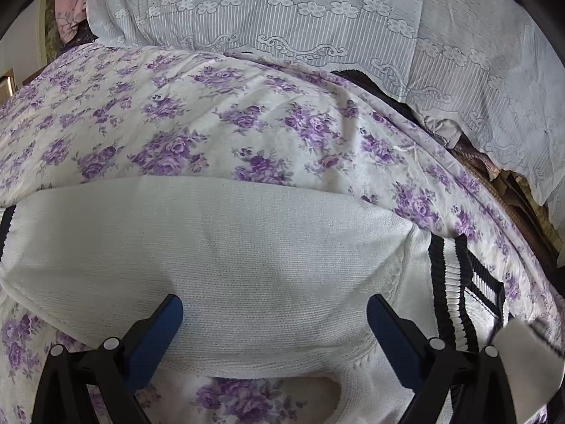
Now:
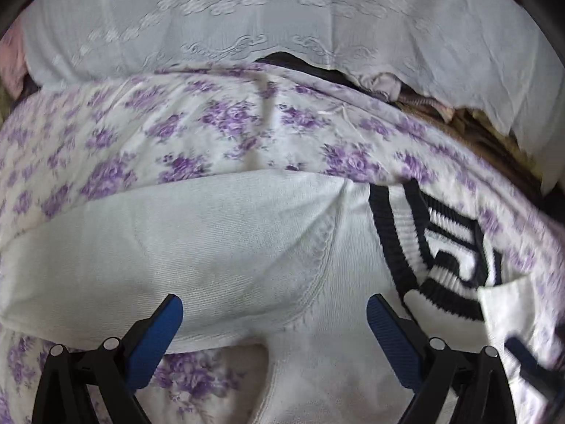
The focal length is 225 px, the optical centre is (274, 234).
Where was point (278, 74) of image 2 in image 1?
[357, 95]
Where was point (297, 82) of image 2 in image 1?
[374, 108]
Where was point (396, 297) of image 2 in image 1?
hidden
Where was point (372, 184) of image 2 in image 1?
[432, 234]
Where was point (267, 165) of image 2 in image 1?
[346, 190]
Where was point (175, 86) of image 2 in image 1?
[253, 75]
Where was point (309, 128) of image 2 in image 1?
[385, 161]
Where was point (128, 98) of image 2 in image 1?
[198, 72]
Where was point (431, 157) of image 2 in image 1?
[480, 217]
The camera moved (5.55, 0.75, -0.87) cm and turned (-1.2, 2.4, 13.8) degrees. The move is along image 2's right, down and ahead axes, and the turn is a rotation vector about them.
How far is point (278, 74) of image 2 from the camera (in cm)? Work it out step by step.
Same point in image 1: (357, 95)
Lens distortion: too large to triangulate
Estimated depth ≈ 29.6 cm
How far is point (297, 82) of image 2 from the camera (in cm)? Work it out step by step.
Same point in image 1: (374, 108)
Lens distortion: too large to triangulate
Estimated depth ≈ 29.4 cm
